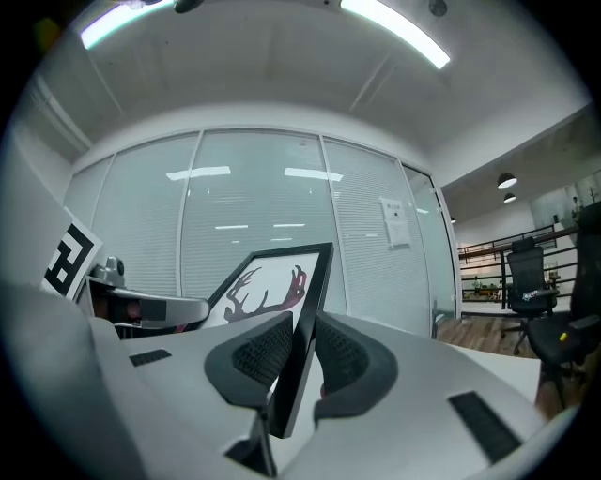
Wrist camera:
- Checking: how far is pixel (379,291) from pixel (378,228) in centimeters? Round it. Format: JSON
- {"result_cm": 56}
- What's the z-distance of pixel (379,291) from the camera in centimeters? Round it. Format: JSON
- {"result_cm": 108}
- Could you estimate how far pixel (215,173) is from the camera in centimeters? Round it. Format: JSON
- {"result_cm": 91}
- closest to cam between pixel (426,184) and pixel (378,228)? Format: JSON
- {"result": "pixel (378,228)"}
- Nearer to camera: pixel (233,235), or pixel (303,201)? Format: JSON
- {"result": "pixel (233,235)"}
